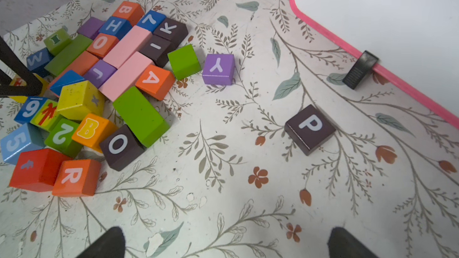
> To extend this photo's scene beyond the gripper, continuing away from the pink bar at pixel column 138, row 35, should I add canvas on the left or right edge?
right
> Suppose someone nudged the pink bar closer to the gripper. In the camera's view, would it shift right or left?
right
> Tearing strips off a print of this image starting at its bottom, which of the green block at pixel column 145, row 120 or the pink bar is torn away first?
the green block
